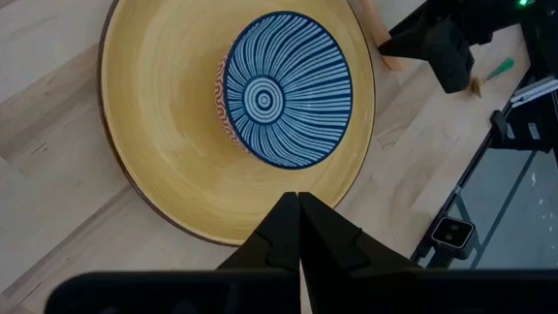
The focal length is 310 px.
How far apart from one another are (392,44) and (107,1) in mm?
284

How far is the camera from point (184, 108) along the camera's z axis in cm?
25.5

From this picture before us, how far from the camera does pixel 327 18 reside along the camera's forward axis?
0.324 meters

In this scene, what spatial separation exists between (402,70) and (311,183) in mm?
211

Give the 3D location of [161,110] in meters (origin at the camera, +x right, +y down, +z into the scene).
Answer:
(-0.093, -0.036, 0.244)

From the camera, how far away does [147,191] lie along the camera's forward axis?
0.745ft

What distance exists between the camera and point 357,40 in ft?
1.103

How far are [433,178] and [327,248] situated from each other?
45.5cm

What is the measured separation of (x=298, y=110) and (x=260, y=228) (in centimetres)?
22.4

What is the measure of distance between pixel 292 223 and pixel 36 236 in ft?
0.699

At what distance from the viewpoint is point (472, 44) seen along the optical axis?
1.038ft

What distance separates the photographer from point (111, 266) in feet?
0.766

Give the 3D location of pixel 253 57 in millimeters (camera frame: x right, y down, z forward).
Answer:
(-22, -85, 268)

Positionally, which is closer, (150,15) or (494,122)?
(150,15)

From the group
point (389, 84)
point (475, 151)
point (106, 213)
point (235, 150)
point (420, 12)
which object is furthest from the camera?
point (475, 151)

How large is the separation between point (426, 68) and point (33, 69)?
1.477 ft

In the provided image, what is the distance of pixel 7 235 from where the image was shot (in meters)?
0.198

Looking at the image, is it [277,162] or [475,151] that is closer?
[277,162]

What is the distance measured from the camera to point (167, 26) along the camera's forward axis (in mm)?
241

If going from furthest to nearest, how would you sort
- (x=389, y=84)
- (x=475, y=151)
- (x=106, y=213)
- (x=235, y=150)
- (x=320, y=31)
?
(x=475, y=151), (x=389, y=84), (x=235, y=150), (x=320, y=31), (x=106, y=213)

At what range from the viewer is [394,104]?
0.411 meters

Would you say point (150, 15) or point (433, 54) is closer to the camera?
point (150, 15)

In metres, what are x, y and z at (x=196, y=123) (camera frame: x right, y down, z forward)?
(-0.070, -0.028, 0.262)
